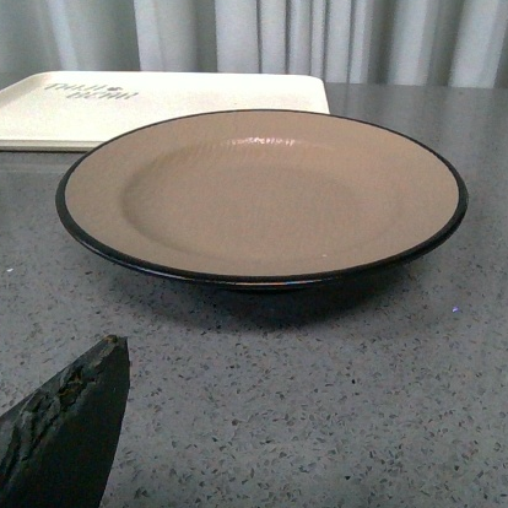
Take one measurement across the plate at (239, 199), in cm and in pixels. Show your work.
Physical size ~ 21.1 cm
Edges: (57, 199), (466, 199)
Size in the image = 466 - 57 = 409 px
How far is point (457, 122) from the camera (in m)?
0.542
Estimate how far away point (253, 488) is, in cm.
17.0
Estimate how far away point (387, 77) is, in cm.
70.1
